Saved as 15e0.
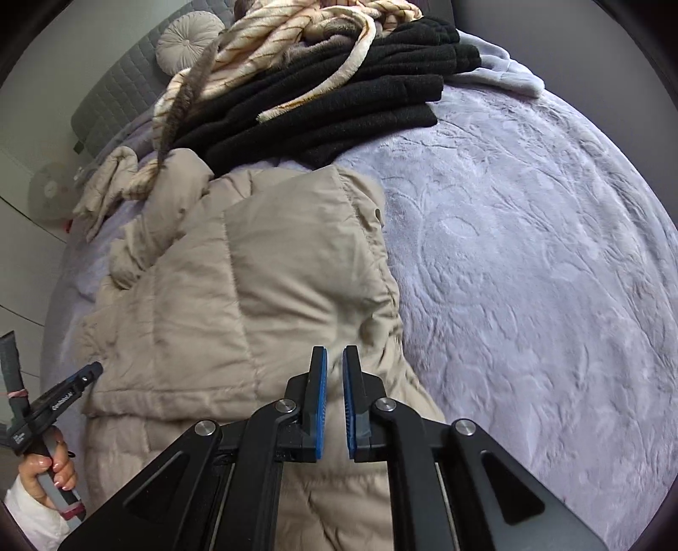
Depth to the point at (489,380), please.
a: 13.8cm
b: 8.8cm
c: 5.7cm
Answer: a
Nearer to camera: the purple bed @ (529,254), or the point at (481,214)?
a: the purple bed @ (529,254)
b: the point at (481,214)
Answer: a
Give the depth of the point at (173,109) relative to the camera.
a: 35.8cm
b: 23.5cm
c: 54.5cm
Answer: b
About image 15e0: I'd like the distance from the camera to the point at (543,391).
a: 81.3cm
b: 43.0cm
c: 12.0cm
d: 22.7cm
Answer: c
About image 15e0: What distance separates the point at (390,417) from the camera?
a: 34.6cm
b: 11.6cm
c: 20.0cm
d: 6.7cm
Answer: d
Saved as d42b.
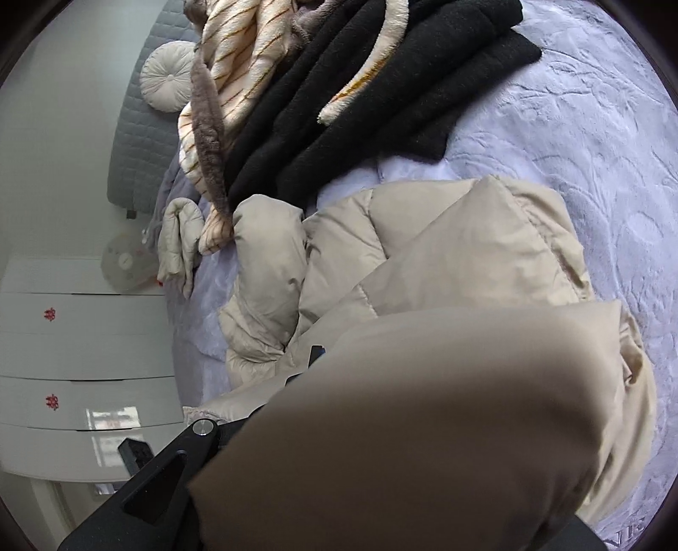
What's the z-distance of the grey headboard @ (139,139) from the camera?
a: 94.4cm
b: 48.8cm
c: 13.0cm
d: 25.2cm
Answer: a
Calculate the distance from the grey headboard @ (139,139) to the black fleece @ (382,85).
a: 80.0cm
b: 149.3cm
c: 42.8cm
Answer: b
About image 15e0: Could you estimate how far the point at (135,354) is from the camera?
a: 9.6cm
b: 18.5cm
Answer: b
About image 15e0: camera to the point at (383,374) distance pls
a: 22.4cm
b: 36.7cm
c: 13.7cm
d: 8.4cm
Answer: c
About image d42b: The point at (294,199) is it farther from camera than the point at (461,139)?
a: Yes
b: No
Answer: a
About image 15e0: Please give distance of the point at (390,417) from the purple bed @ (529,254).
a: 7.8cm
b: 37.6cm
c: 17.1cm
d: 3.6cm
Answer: c
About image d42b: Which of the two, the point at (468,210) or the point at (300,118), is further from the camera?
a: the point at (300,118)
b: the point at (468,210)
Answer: a
